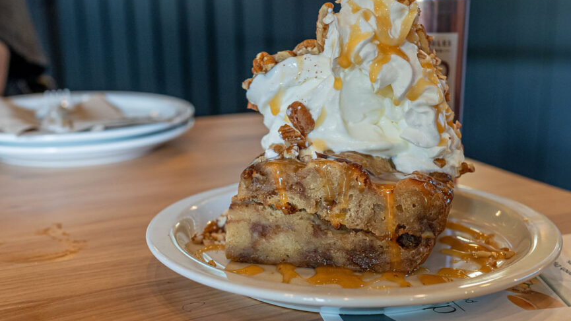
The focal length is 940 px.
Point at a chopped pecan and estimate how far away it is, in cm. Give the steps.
Position in the image: (322, 25)
Opposite edges: (320, 49), (326, 2)
Size in the image = sqrt((326 - 320)**2 + (49 - 2)**2) = 47 px
Real size ~ 2.7 cm
Depth = focal length * real size / size in the image = 940 * 2.7 / 47 = 54.0 cm
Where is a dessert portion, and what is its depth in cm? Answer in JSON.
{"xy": [349, 145], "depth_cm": 52.8}
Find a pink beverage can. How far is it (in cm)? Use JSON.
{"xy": [442, 26], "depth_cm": 66.6}
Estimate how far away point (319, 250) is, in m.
0.508
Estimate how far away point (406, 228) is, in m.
0.500
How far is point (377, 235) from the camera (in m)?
0.500
